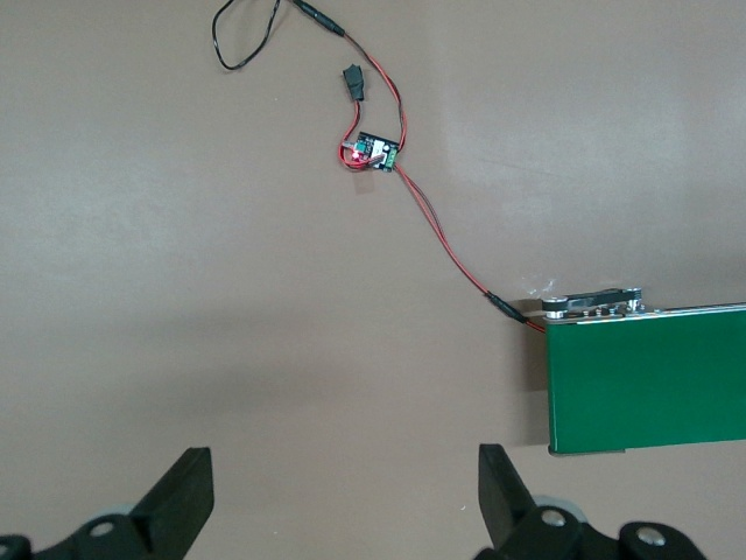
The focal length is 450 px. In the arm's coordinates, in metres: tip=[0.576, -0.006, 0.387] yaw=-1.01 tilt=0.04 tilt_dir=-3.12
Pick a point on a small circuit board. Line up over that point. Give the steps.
Small circuit board: pixel (371, 146)
Going straight down, the gripper lands at: (375, 296)
Offset right in the picture ≈ -0.001 m
Offset up in the picture ≈ 0.178 m
Picture right, in the arm's axes = (cos(yaw), sin(yaw)) = (cos(-1.01), sin(-1.01)) = (0.532, -0.847)
Picture up, in the arm's axes = (-sin(yaw), cos(yaw)) = (0.847, 0.532)
Move = offset right · picture right + offset up · picture up = -0.001 · (0.532, -0.847) + 0.178 · (0.847, 0.532) = (0.150, 0.096) m
Target = tip + move = (0.576, -0.006) + (0.150, 0.096) = (0.726, 0.090) m
Length of the move = √(0.150² + 0.096²) = 0.178 m
Lined up already (within 0.02 m)? 0.178 ≥ 0.02, so no
